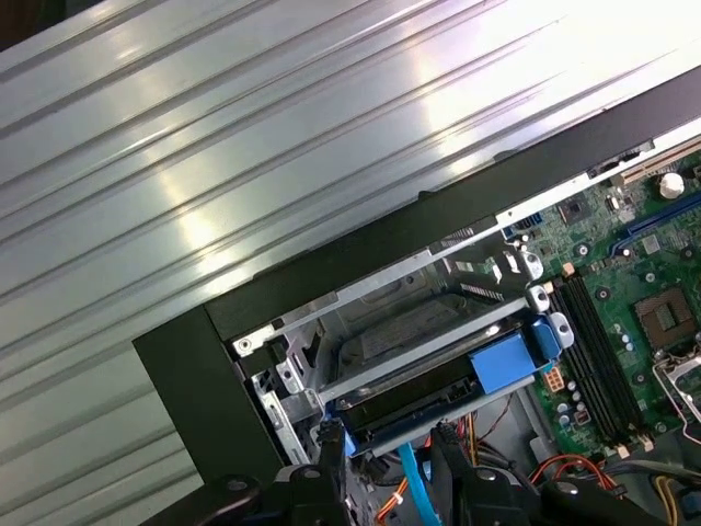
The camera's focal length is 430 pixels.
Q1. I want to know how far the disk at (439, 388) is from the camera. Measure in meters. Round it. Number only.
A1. 0.21

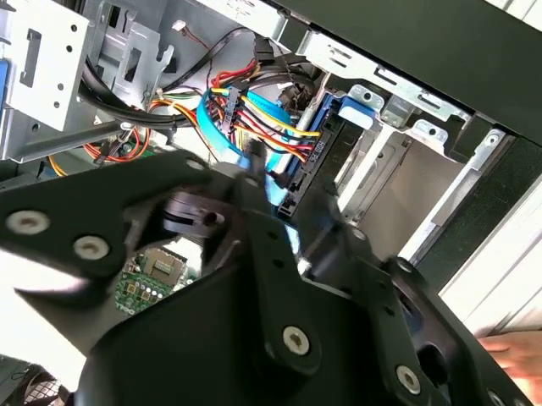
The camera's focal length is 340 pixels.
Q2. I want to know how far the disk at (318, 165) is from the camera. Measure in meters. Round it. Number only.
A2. 0.18

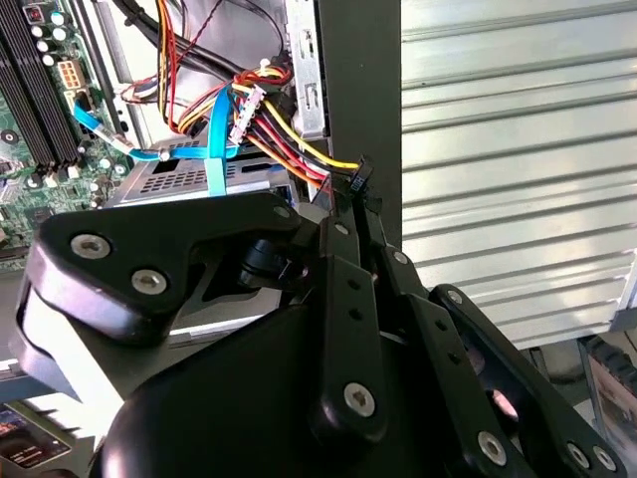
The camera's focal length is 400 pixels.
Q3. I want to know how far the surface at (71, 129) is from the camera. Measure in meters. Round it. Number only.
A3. 0.31

